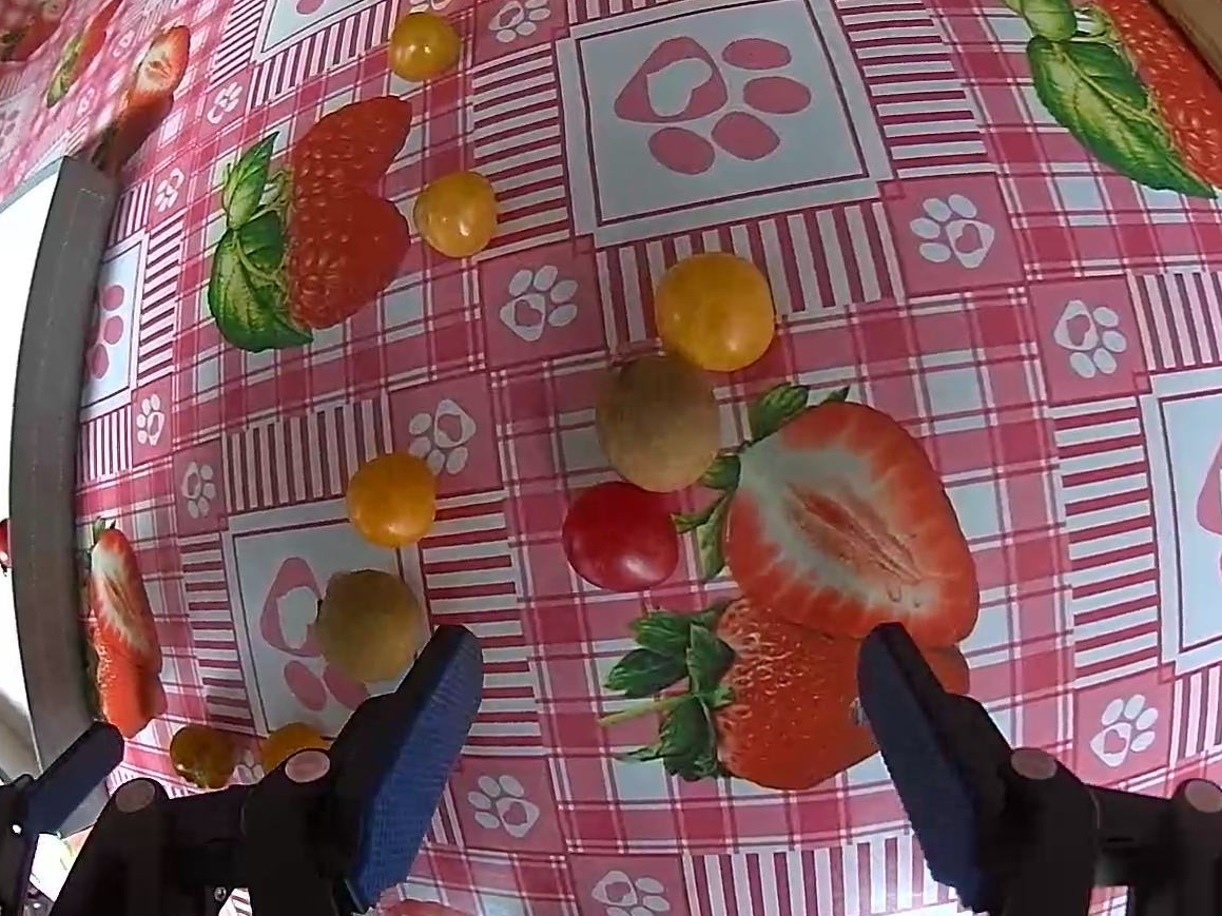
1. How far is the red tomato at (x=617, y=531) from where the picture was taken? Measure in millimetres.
127 millimetres.
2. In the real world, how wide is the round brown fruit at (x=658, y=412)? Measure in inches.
0.9 inches.
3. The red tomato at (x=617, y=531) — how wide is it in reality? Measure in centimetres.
2.2 centimetres.
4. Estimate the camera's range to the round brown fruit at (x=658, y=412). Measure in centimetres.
12.2 centimetres.
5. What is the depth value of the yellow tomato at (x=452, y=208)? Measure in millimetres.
137 millimetres.
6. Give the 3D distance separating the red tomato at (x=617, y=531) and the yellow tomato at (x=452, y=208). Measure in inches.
3.3 inches.
